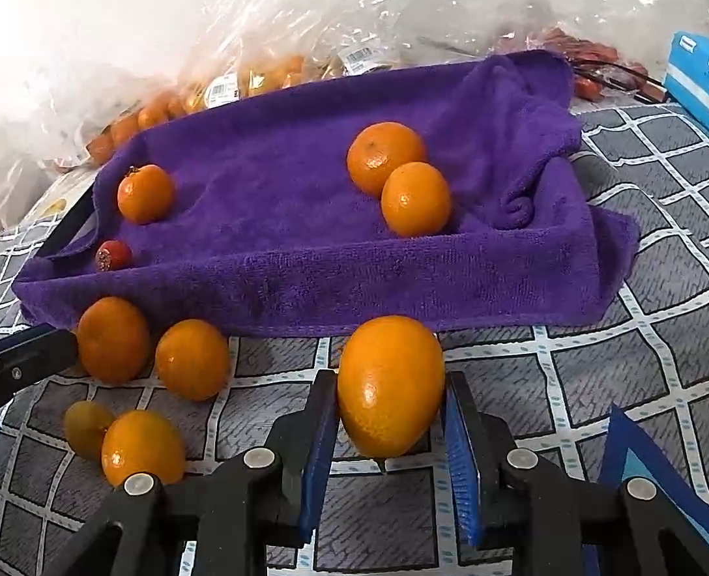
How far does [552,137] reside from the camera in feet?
0.510

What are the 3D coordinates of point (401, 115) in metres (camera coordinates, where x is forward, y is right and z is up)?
(0.273, 0.033, 0.127)

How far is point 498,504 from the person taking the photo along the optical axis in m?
0.065

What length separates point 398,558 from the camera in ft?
0.316

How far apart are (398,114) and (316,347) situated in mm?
195

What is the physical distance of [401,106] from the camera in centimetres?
27.6

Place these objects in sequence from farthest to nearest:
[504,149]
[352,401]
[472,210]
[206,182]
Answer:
1. [206,182]
2. [504,149]
3. [472,210]
4. [352,401]

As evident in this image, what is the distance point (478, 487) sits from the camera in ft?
0.227

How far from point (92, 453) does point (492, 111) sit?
0.287 metres

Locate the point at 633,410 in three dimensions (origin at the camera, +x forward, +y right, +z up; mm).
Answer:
(104, 91, -41)

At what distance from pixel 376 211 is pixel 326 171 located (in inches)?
2.39

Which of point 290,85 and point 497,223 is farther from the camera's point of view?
point 290,85

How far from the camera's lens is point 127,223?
0.268 meters

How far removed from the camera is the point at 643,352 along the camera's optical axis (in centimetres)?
11.5

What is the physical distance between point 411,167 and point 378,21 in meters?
0.221

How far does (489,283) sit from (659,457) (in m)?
0.086

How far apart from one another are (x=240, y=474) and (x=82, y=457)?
122 mm

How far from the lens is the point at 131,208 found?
0.241 m

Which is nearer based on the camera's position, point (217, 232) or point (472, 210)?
point (472, 210)

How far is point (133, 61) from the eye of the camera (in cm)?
44.7

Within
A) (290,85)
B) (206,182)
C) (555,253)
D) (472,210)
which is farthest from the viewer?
(290,85)

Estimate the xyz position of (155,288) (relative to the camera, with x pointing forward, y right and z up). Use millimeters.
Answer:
(163, -89, 0)
